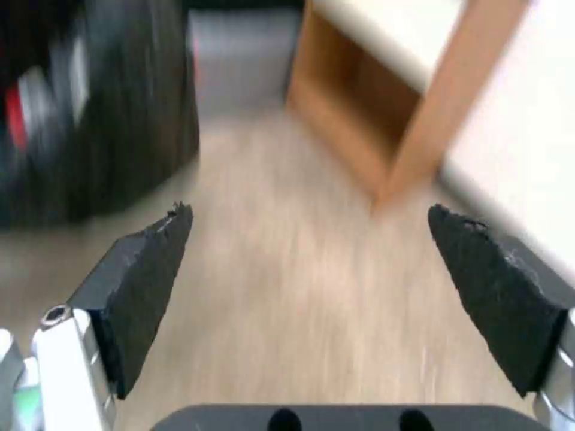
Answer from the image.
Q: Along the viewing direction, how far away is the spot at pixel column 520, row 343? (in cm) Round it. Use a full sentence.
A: The range from the camera to the spot at pixel column 520, row 343 is 8 centimetres.
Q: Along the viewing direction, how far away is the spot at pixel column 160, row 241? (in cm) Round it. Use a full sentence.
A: The range from the camera to the spot at pixel column 160, row 241 is 10 centimetres.
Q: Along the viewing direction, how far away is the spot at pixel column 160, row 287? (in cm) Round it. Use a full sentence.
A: The range from the camera to the spot at pixel column 160, row 287 is 10 centimetres.
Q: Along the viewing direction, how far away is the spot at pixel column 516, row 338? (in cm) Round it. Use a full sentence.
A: The range from the camera to the spot at pixel column 516, row 338 is 8 centimetres.
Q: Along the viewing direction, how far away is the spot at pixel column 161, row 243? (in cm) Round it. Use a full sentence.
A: The range from the camera to the spot at pixel column 161, row 243 is 10 centimetres.
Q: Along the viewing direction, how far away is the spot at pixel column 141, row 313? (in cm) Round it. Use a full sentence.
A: The range from the camera to the spot at pixel column 141, row 313 is 8 centimetres.
